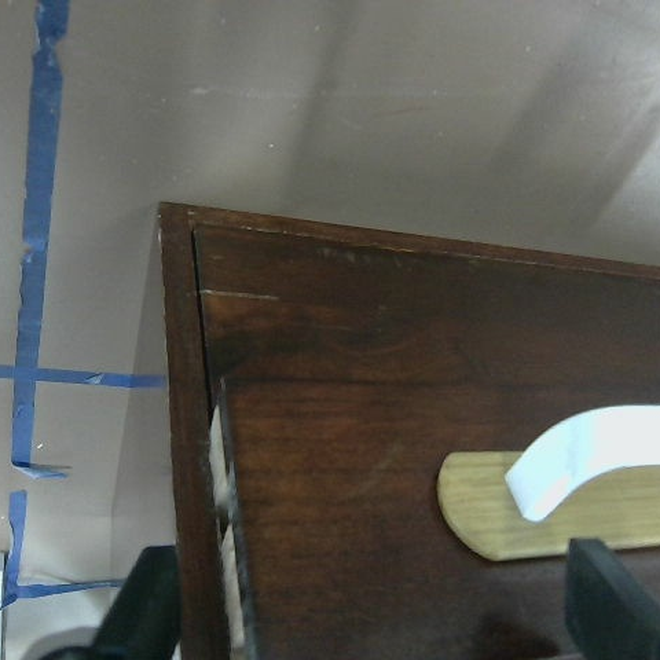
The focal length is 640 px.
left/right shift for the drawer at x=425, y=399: Right by 0.022 m
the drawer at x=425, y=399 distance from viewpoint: 0.205 m
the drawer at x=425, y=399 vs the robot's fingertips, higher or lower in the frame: Higher
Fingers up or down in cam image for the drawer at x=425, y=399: Up
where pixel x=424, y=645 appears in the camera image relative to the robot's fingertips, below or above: Below
